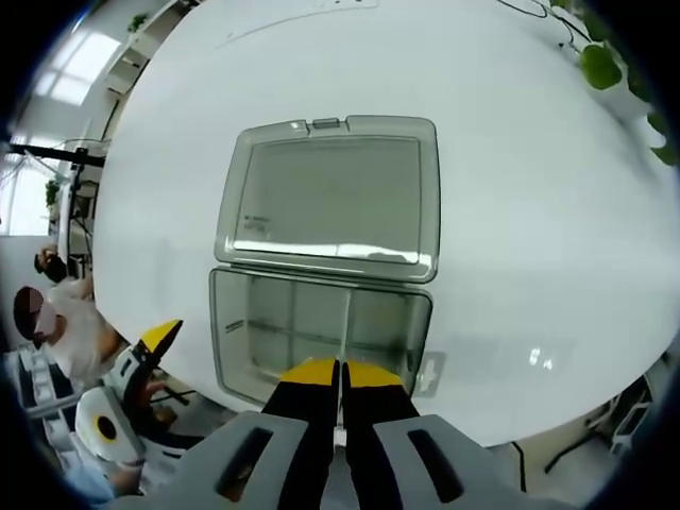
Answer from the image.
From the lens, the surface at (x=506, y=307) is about 0.15 metres away.
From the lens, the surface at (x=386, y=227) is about 0.14 metres away.
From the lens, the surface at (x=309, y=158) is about 0.16 metres away.
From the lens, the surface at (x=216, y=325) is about 0.16 metres away.
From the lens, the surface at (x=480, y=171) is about 0.15 metres away.
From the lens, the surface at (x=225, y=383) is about 0.16 metres away.
